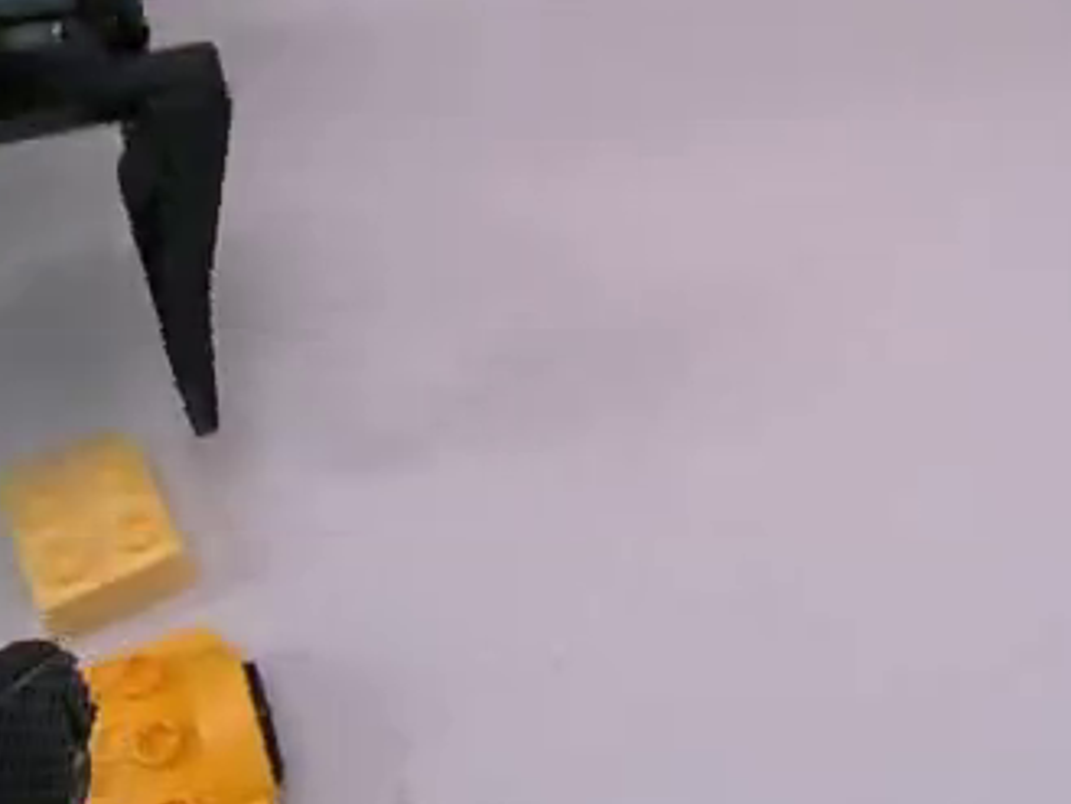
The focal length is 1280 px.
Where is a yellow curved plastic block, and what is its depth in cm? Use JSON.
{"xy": [99, 548], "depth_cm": 28.8}
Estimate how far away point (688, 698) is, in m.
0.311
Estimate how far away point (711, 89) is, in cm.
45.9
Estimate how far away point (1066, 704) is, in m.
0.328
